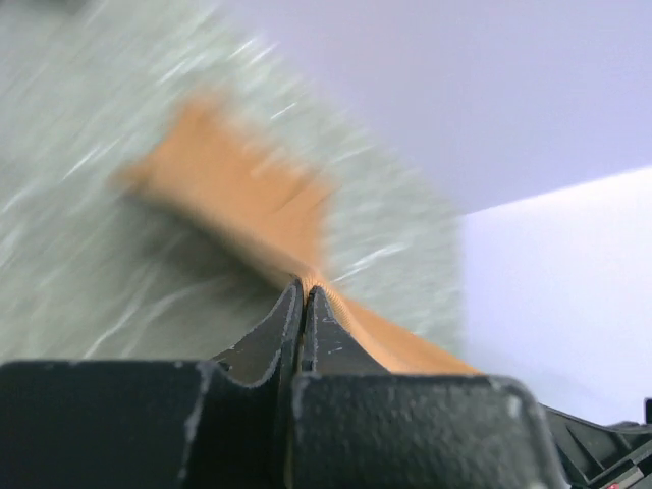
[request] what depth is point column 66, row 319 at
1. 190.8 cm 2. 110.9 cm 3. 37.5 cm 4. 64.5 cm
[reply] 3. 37.5 cm
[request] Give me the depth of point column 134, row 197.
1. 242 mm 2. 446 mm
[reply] 2. 446 mm
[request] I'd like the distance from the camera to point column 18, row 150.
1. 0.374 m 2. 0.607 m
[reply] 1. 0.374 m
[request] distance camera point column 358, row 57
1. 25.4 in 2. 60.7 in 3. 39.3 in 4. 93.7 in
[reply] 1. 25.4 in
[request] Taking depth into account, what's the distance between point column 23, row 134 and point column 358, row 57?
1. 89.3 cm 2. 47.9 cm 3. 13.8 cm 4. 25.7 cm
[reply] 2. 47.9 cm
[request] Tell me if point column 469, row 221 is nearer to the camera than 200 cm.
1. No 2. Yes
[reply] 2. Yes
